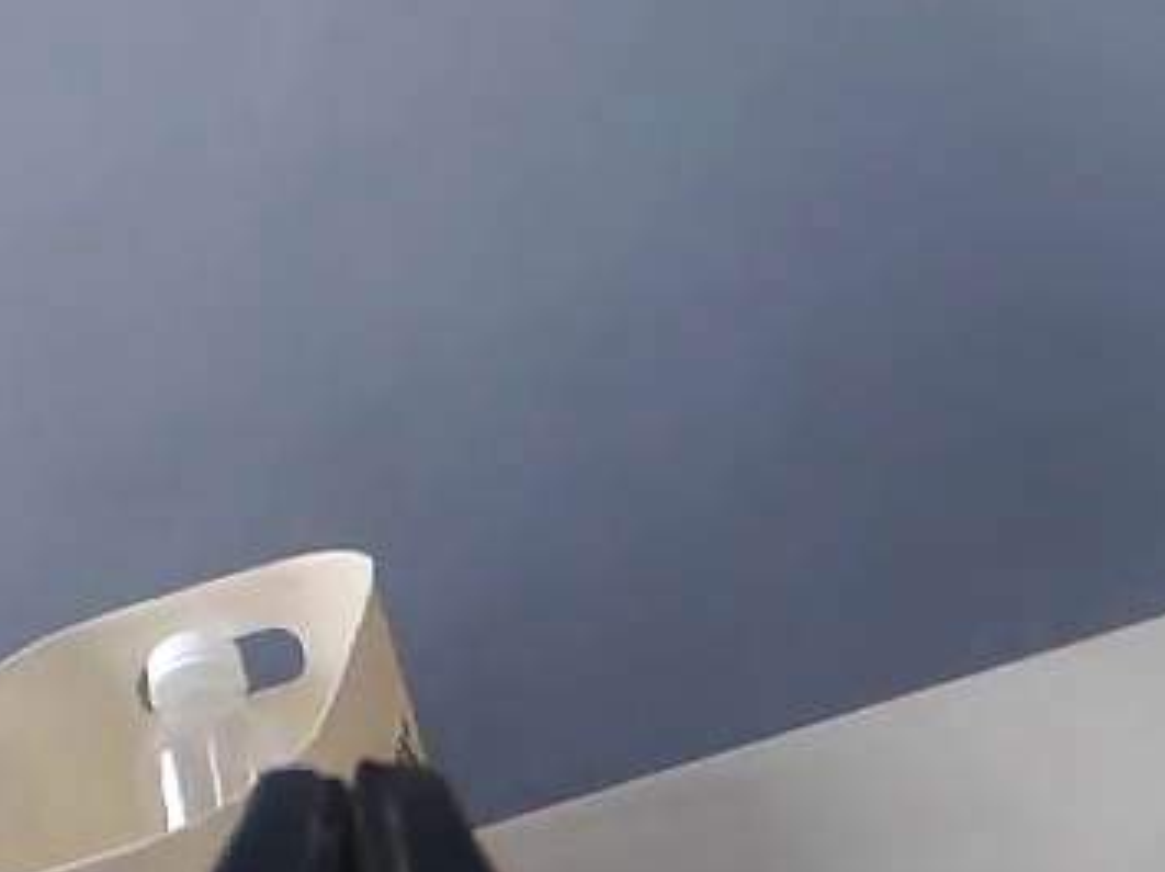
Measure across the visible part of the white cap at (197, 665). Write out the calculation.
Real size ≈ 4.2 cm
Endpoints: (145, 674), (243, 659)
Apparent size = √((243 - 145)² + (674 - 659)²) = 99 px
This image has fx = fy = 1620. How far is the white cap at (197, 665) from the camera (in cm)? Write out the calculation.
Distance from the camera = focal length × real size / apparent size = 1620 × 4.2 / 99 = 68.7 cm
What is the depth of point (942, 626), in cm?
100.6
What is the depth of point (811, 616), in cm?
100.8
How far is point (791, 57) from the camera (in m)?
0.932
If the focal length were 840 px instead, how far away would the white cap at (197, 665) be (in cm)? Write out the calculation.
Distance from the camera = focal length × real size / apparent size = 840 × 4.2 / 99 = 35.6 cm
